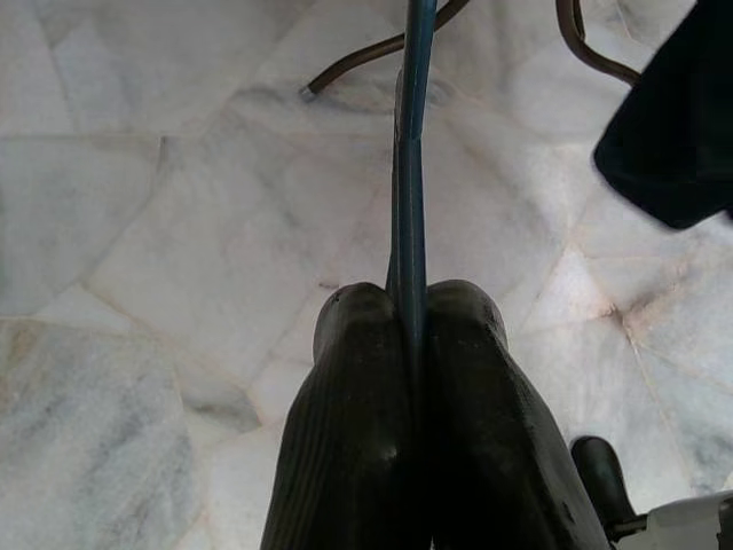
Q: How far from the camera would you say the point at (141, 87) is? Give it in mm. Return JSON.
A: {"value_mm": 840}
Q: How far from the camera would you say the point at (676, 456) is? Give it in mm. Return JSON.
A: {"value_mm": 669}
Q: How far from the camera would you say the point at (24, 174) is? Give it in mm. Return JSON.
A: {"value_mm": 804}
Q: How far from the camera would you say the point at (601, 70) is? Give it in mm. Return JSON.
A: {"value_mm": 728}
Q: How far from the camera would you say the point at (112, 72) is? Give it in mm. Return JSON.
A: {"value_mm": 848}
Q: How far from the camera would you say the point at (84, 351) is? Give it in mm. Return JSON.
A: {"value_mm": 693}
